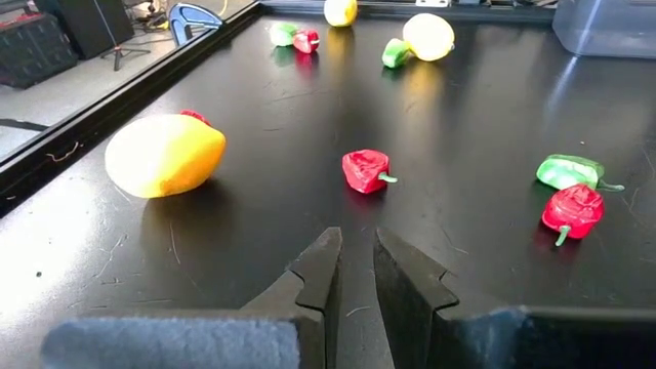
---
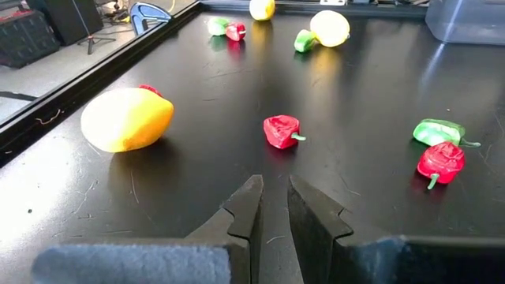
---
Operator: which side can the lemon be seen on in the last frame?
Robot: Left
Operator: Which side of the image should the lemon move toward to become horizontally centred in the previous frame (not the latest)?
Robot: Right
